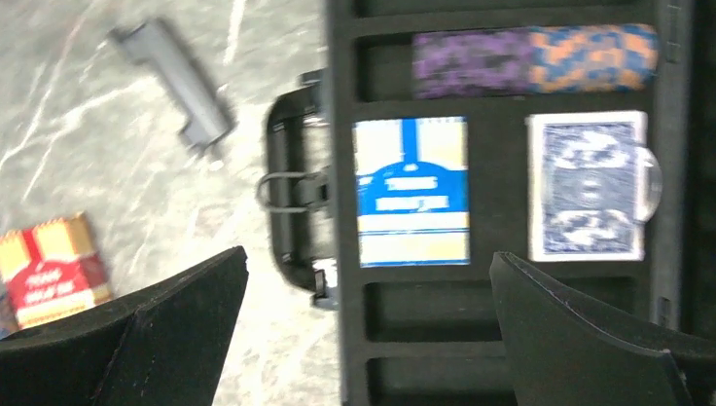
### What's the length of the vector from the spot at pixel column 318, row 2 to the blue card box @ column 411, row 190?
16.4 centimetres

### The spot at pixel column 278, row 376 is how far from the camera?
34.7 centimetres

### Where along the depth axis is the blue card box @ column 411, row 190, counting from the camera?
25.7 centimetres

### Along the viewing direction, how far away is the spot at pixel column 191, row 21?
32.7 centimetres

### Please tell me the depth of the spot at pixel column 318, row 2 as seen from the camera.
31.4 centimetres

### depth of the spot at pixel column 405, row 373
29.9 centimetres

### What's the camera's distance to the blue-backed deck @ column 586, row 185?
24.6 centimetres

